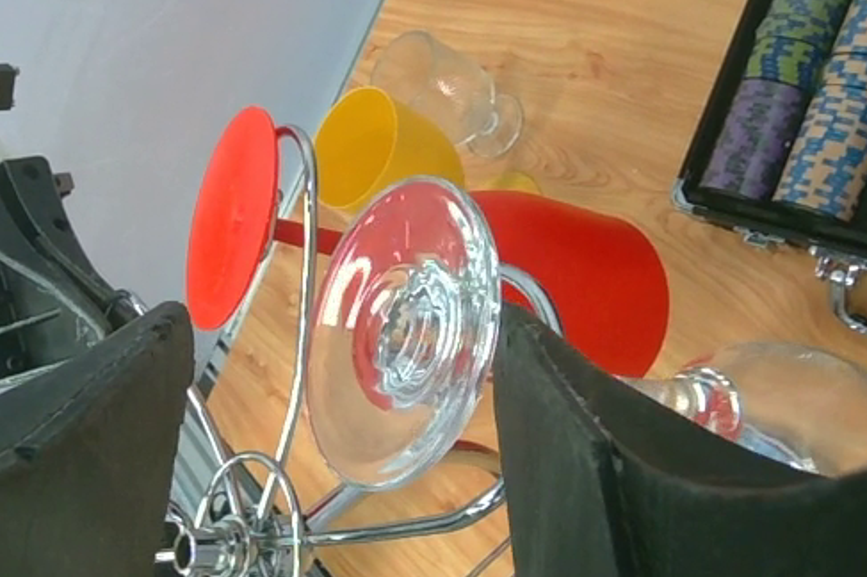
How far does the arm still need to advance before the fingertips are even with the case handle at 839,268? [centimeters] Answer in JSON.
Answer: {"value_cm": 15}
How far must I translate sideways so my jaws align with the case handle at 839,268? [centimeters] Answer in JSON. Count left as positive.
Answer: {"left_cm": -25}
